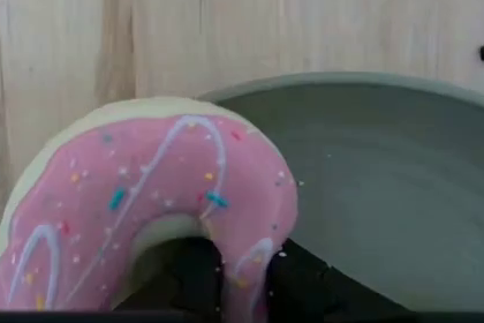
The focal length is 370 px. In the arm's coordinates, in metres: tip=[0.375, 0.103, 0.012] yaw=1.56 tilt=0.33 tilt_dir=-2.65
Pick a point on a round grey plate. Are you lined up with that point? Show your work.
Round grey plate: at (426, 164)
Going straight down, the gripper lands at: (235, 223)
Offset right in the picture ≈ 0.055 m
Offset up in the picture ≈ 0.021 m
Picture right, in the arm's axes = (cos(yaw), sin(yaw)) = (cos(1.56), sin(1.56)) = (0.011, 1.000)
Picture up, in the arm's axes = (-sin(yaw), cos(yaw)) = (-1.000, 0.011)
Move = offset right * picture right + offset up * picture up = 0.055 * (0.011, 1.000) + 0.021 * (-1.000, 0.011) = (-0.020, 0.055) m
Goal = tip + move = (0.375, 0.103) + (-0.020, 0.055) = (0.355, 0.158) m
Length of the move = sqrt((-0.020)^2 + 0.055^2) = 0.059 m
Lined up (within 0.02 m)? 0.059 >= 0.02, so no
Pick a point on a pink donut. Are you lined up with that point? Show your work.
Pink donut: at (160, 157)
Going straight down, the gripper lands at: (235, 223)
Offset right in the picture ≈ -0.014 m
Offset up in the picture ≈ 0.023 m
Picture right, in the arm's axes = (cos(yaw), sin(yaw)) = (cos(1.56), sin(1.56)) = (0.011, 1.000)
Picture up, in the arm's axes = (-sin(yaw), cos(yaw)) = (-1.000, 0.011)
Move = offset right * picture right + offset up * picture up = -0.014 * (0.011, 1.000) + 0.023 * (-1.000, 0.011) = (-0.023, -0.014) m
Goal = tip + move = (0.375, 0.103) + (-0.023, -0.014) = (0.352, 0.089) m
Length of the move = sqrt((-0.023)^2 + (-0.014)^2) = 0.027 m
Lined up (within 0.02 m)? 0.027 >= 0.02, so no
